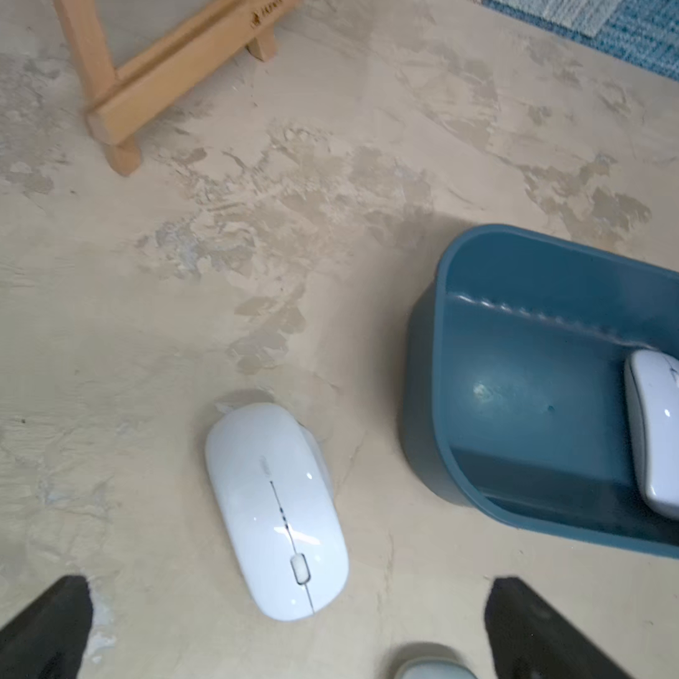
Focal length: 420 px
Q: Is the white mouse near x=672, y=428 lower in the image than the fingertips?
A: No.
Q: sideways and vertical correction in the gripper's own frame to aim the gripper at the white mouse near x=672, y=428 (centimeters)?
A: Go 25.1 centimeters right and 7.5 centimeters down.
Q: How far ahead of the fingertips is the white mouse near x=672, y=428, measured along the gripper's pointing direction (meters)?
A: Something like 0.164 meters.
